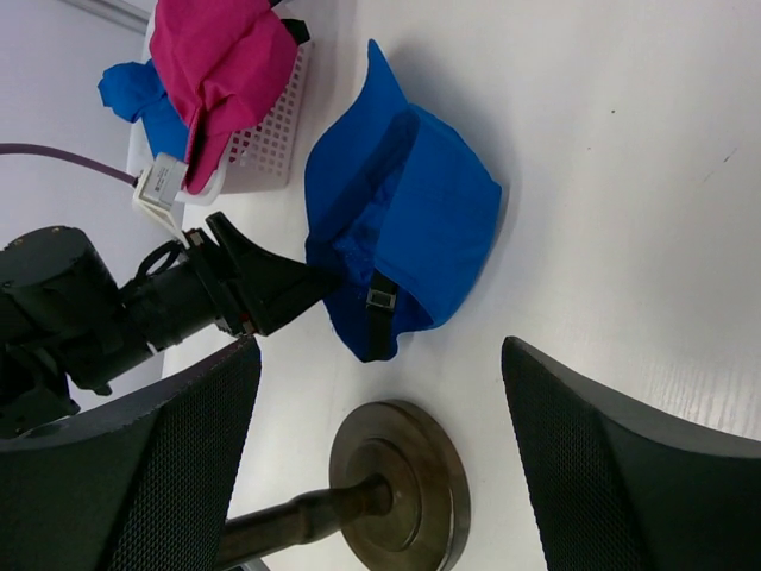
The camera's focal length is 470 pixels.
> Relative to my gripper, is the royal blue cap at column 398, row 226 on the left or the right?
Right
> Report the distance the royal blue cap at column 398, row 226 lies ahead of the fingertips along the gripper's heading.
Roughly 15.9 cm
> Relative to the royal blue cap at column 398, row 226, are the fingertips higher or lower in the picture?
Lower
